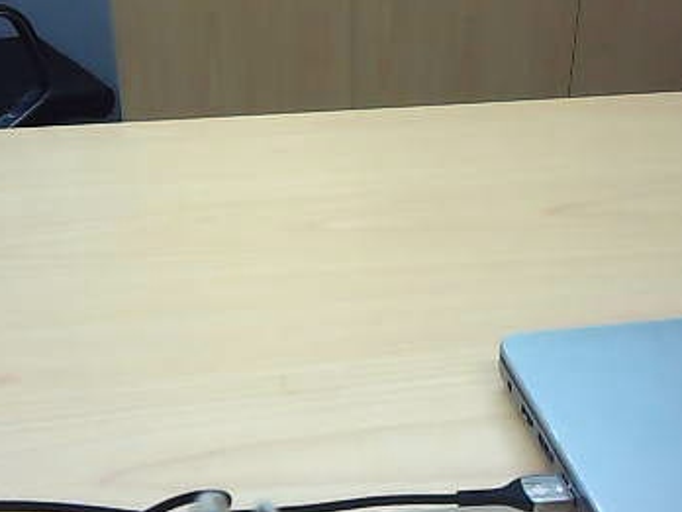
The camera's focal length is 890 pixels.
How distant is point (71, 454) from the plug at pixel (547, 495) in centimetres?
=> 18.8 cm
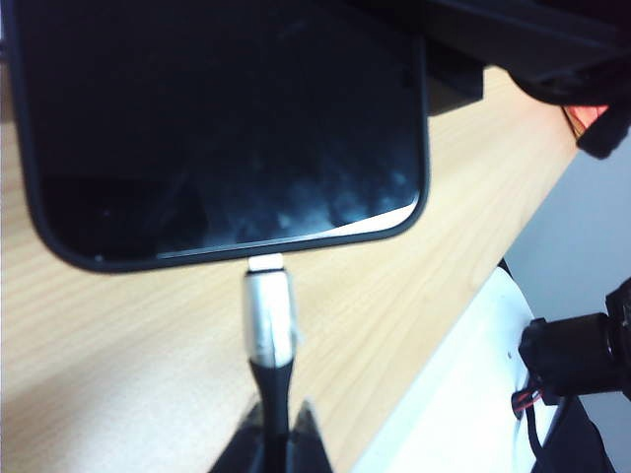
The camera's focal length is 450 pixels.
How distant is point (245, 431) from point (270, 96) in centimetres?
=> 6.2 cm
